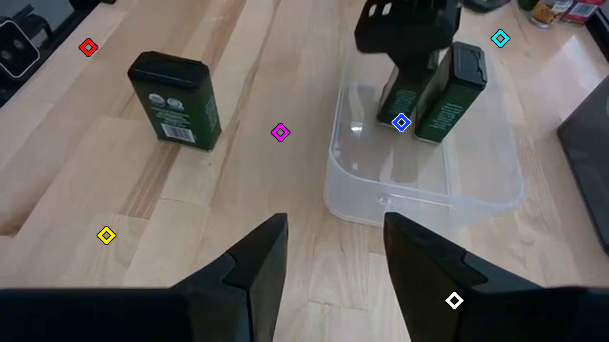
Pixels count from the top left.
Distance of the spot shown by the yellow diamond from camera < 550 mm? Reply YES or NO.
YES
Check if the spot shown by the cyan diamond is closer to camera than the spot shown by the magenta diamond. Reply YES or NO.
NO
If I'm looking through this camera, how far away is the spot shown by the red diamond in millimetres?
358
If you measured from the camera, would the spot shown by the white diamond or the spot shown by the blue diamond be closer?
spot shown by the white diamond
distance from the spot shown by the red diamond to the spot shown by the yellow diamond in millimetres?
247
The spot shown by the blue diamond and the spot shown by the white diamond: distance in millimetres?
277
